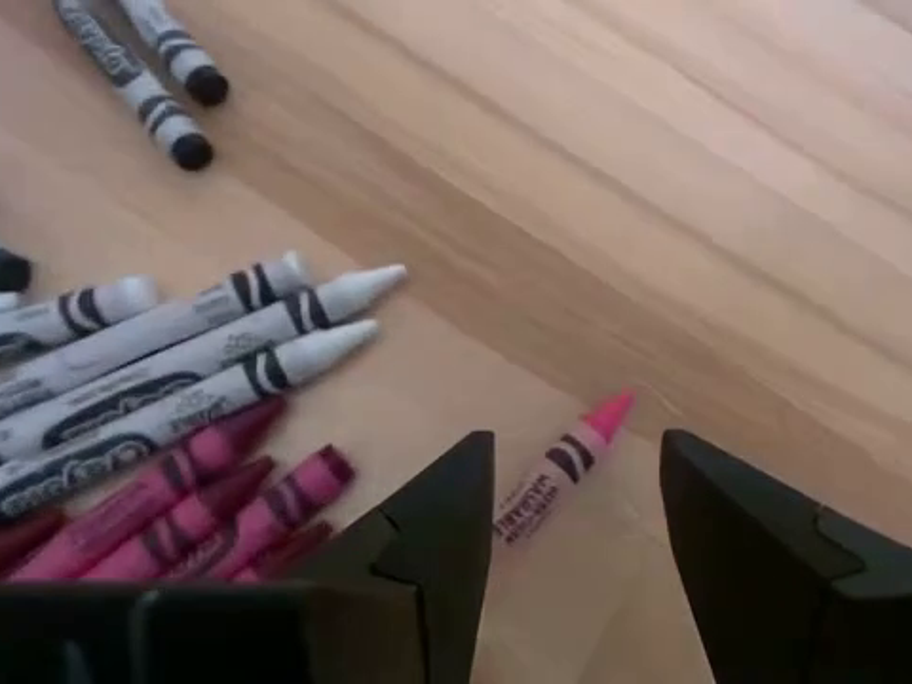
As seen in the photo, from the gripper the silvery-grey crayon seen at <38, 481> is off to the left.
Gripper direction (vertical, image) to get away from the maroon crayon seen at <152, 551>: up.
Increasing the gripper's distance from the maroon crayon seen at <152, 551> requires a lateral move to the right.
